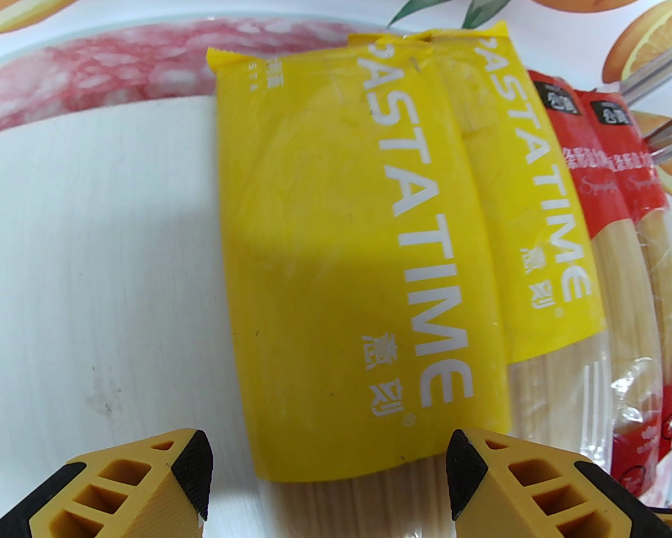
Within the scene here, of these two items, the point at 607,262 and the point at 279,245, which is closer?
the point at 279,245

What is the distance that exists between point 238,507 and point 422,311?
0.086 metres

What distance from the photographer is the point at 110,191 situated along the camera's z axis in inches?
4.28

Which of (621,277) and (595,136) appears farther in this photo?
(595,136)

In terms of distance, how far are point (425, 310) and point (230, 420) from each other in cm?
6.8

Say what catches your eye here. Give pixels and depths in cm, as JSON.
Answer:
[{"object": "shelf", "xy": [95, 231], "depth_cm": 10.4}]

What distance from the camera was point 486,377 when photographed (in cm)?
9.8

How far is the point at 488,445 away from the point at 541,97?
0.168 m

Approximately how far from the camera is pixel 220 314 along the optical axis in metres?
0.113

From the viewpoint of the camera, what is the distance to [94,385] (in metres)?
0.094

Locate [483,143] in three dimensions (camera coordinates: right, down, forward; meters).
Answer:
(0.055, -0.046, 0.123)

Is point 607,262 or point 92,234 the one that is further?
point 607,262

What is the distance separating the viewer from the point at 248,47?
0.216m

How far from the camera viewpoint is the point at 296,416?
91mm

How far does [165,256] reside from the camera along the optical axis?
0.364ft

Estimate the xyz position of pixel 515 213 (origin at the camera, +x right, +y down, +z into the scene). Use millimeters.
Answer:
(64, -20, 119)

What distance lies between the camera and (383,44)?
4.70 inches

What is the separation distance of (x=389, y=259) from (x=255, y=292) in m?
0.037
